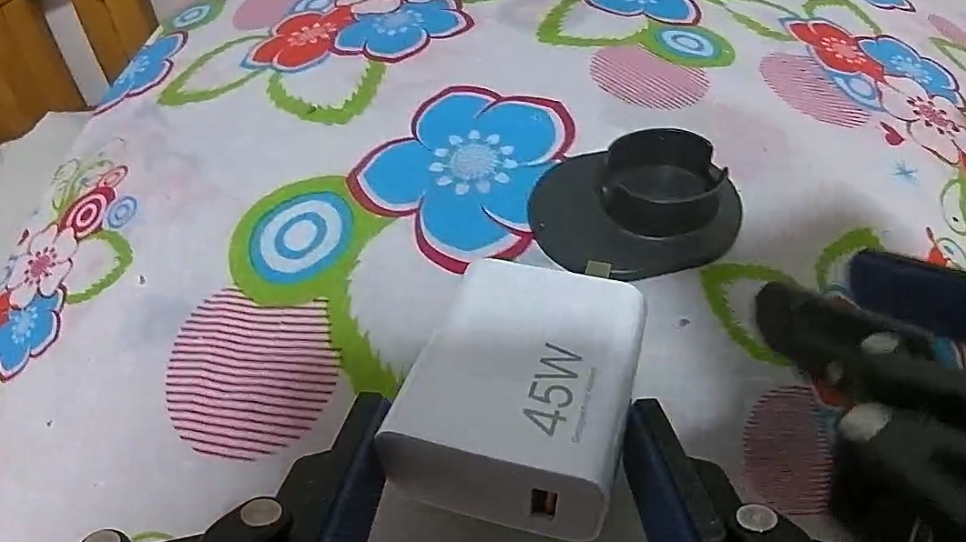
Prompt: What's the minimum gripper opening that fits around the white charger near (504, 424)? I need it in cm. Round it. Just the number.
Response: 4

Prompt: Camera distance of the black round holder near (645, 206)? I need it in cm. Round it. Just the number.
Response: 17

Prompt: Based on this photo, what's the distance between the black round holder near (645, 206) and the flowered cloth near (277, 198)? I need it in cm. Round it. Just the number.
Response: 13

